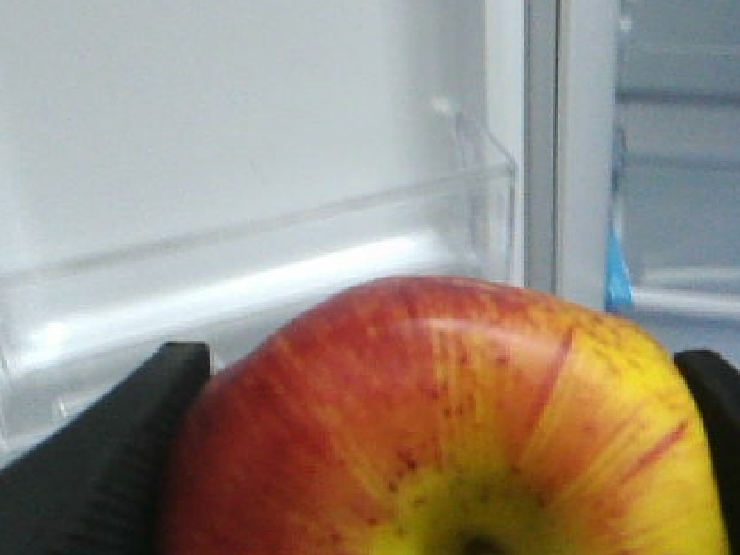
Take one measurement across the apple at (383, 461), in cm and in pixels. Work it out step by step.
Actual span ~ 5.3 cm
Opposite edges: (172, 461), (708, 461)
Span in pixels = 708 - 172 = 536 px
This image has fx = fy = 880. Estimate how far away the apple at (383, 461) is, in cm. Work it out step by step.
Depth = focal length * actual span / span in pixels = 880 * 5.3 / 536 = 8.7 cm
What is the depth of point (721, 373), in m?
0.10
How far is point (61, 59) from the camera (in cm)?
42.3
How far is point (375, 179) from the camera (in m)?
0.52
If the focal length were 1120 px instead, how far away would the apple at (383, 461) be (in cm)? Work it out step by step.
Depth = focal length * actual span / span in pixels = 1120 * 5.3 / 536 = 11.1 cm
